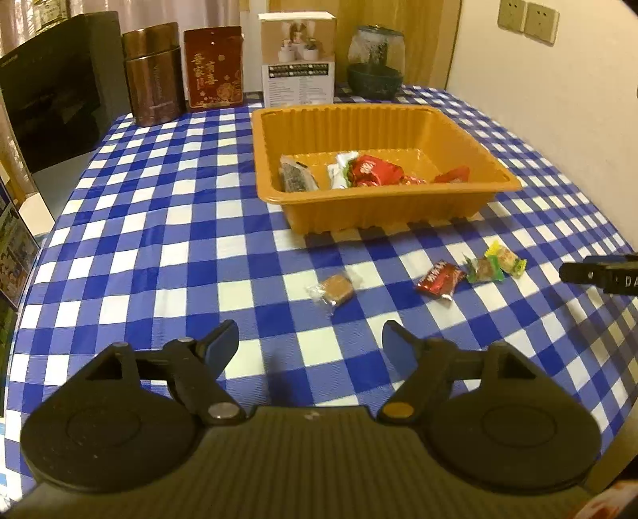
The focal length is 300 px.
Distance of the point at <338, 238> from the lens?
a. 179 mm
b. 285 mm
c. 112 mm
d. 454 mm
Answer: b
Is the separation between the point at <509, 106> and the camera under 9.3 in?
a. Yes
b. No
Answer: b
